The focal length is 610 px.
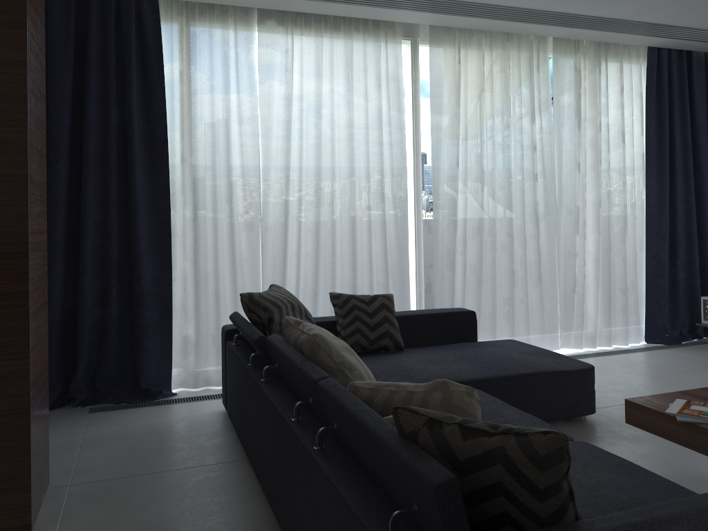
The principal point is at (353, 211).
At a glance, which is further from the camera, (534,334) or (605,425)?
(534,334)

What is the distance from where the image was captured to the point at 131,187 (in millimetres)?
3851

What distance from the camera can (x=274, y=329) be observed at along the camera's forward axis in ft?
10.1

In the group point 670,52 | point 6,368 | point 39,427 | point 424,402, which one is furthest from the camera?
point 670,52

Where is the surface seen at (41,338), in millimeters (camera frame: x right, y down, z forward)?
(-1257, 512, 2453)

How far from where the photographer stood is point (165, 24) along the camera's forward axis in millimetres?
4056

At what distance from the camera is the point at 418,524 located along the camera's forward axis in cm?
128

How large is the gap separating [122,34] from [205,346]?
2089 mm

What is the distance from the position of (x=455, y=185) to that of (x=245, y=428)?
2.48 m

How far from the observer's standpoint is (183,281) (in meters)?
4.07

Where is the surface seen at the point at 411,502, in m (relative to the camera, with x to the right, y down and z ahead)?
(0.12, 0.61, 1.29)

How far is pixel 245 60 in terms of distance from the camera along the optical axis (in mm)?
4198

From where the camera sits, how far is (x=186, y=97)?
4060 mm

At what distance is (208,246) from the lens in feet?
13.5

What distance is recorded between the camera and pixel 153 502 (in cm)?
241

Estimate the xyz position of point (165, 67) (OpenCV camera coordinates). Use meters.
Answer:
(-1.25, -0.95, 4.05)

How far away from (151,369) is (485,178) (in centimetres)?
278

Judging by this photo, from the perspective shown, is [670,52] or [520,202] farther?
[670,52]

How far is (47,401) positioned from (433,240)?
2806 millimetres

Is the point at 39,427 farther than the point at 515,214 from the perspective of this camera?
No

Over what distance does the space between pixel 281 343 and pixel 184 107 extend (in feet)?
7.15

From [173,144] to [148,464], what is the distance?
6.63 feet

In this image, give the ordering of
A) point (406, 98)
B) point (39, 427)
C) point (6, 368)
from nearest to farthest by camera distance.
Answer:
1. point (6, 368)
2. point (39, 427)
3. point (406, 98)
